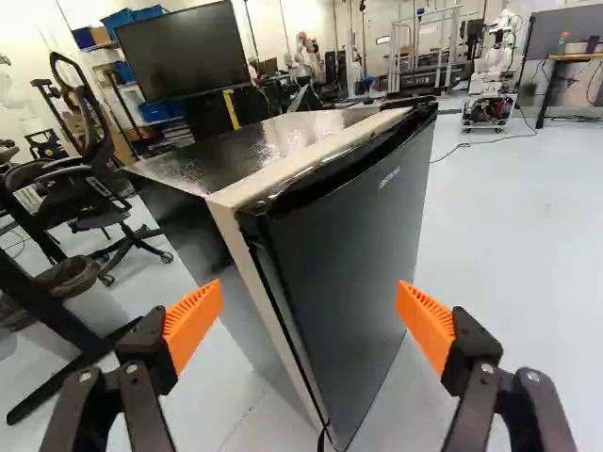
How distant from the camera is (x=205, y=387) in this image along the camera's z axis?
0.826 metres

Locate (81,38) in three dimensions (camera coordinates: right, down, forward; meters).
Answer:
(-2.822, -2.434, 2.592)

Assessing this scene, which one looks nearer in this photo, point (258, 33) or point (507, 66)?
point (507, 66)

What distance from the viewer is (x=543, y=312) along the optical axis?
86.1cm

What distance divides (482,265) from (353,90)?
26.550ft

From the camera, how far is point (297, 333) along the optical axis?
0.273m

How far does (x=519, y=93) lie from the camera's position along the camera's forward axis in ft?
9.150

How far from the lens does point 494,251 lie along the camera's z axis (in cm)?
115.4

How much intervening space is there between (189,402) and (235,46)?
3.964m

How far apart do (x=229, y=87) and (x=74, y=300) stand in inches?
142.47

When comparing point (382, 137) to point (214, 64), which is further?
point (214, 64)

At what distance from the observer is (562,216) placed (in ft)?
4.259

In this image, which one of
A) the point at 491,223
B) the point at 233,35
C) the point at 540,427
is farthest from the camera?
the point at 233,35

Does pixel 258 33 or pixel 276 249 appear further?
pixel 258 33

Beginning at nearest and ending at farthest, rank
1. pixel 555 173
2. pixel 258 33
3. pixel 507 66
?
pixel 555 173, pixel 507 66, pixel 258 33

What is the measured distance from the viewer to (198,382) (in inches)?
33.22

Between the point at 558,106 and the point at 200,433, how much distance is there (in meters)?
4.477

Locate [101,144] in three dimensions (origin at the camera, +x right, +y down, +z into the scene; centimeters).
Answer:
(-109.4, -47.6, 115.0)

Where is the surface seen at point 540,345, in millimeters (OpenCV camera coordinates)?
(809, 387, 769)

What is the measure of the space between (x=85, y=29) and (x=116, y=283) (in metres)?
3.425

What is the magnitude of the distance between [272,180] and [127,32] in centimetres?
378.0

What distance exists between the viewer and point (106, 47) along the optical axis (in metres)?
2.811

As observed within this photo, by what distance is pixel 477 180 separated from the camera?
5.922 feet
